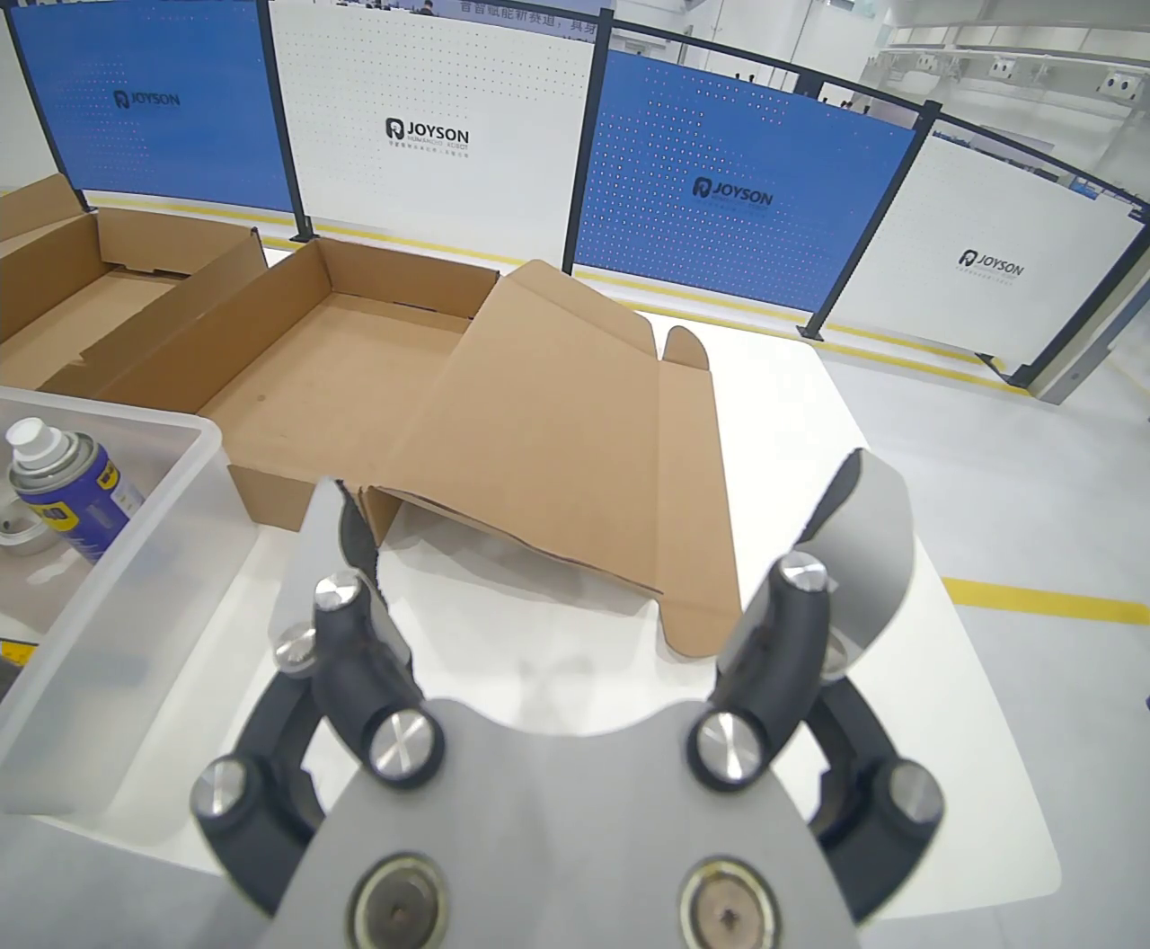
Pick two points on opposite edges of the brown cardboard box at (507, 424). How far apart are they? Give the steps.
Actual size ≈ 48.0 cm
Edge pixels: (186, 324), (725, 493)
Size in pixels = √((725 - 186)² + (493 - 324)²) = 565 px
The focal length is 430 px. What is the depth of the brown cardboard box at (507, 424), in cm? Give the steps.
Depth = focal length × actual size / size in pixels = 430 × 48.0 / 565 = 36.5 cm
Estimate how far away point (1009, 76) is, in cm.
175.4
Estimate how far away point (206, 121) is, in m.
1.982
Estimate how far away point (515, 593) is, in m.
0.294
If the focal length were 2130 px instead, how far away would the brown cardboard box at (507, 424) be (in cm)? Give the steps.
Depth = focal length × actual size / size in pixels = 2130 × 48.0 / 565 = 181.0 cm
